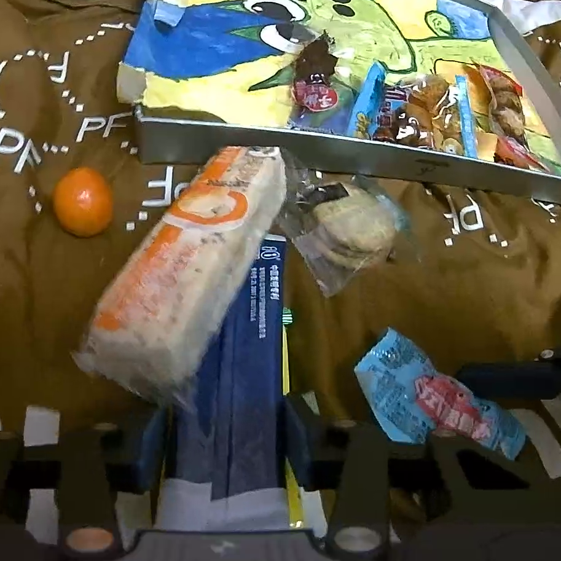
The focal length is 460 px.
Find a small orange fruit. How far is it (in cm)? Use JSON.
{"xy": [84, 201], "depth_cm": 20.7}
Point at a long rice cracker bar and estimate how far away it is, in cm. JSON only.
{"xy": [187, 270], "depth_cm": 15.1}
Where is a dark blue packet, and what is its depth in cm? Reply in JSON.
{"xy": [243, 362], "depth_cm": 15.4}
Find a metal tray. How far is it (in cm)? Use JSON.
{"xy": [375, 163], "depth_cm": 24.6}
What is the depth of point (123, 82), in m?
0.21
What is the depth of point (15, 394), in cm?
15.3
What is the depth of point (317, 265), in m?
0.21
